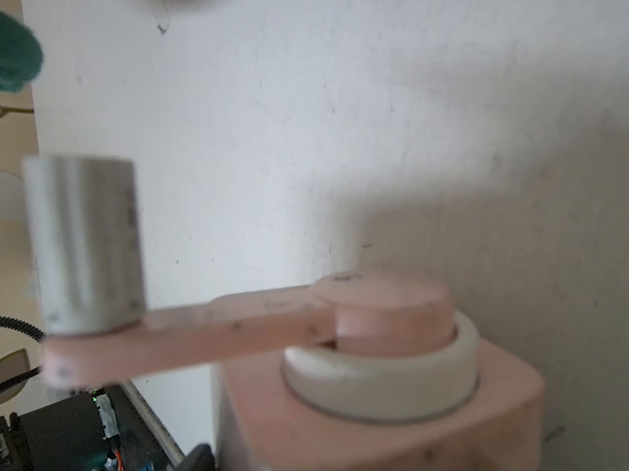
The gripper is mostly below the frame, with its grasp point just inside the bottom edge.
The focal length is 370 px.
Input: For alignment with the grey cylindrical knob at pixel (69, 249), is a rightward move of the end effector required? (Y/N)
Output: N
